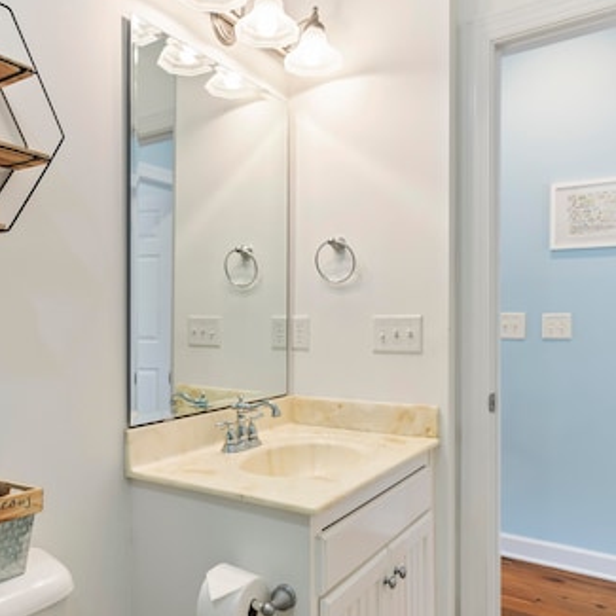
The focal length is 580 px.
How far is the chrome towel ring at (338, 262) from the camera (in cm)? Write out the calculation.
Endpoints: (335, 236), (336, 286)
Real span ~ 16.5 cm
Span in the image = sqrt((336 - 335)**2 + (286 - 236)**2) = 50 px
Distance from the camera = focal length * real span / span in the image = 580 * 16.5 / 50 = 191.4 cm
